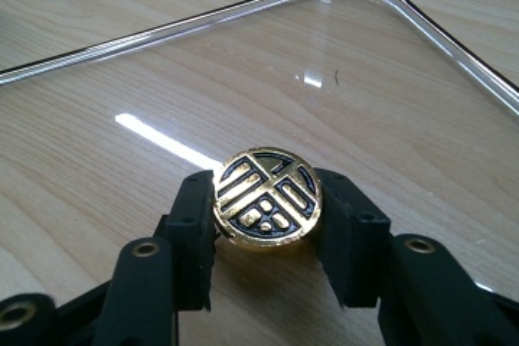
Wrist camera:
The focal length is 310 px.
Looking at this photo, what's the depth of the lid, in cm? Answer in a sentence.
That's 14.8 centimeters.
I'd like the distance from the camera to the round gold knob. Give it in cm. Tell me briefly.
About 8.6 centimeters from the camera.
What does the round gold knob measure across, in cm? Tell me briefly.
Probably around 2.9 centimeters.
